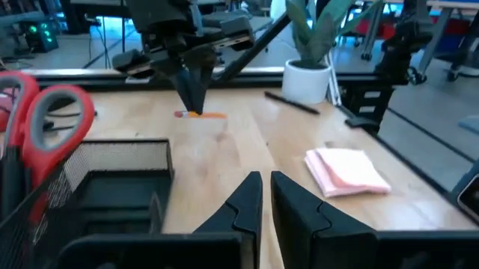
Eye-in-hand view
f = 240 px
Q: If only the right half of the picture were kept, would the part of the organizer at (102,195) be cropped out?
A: yes
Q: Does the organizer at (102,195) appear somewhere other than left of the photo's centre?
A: no
